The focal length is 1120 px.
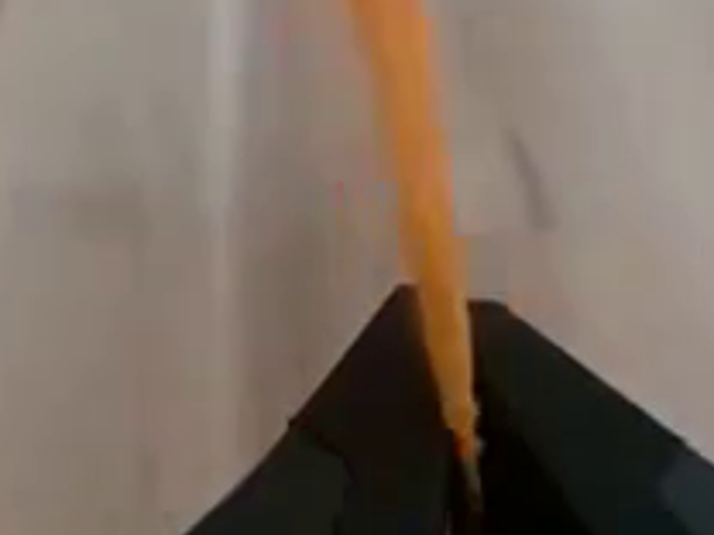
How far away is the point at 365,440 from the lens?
74mm

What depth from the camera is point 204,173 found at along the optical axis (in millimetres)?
201

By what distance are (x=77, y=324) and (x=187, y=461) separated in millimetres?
31

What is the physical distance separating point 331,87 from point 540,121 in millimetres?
41

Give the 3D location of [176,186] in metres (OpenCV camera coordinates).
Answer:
(-0.032, -0.015, 0.198)

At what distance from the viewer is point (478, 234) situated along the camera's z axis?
0.194 metres

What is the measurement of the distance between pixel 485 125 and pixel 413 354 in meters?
0.129

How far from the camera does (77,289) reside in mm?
183

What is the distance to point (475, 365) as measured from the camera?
0.089 m

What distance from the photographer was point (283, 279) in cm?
18.7

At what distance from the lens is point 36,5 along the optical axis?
0.229m

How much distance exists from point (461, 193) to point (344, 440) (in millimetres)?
130

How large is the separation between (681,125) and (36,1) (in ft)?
0.442

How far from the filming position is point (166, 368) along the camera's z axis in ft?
0.573

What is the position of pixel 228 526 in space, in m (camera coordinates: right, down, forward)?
(-0.007, 0.014, 0.064)

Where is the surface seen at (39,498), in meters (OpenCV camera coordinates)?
(-0.045, 0.032, 0.161)

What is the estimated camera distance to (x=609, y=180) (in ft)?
0.669

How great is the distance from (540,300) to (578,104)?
50mm
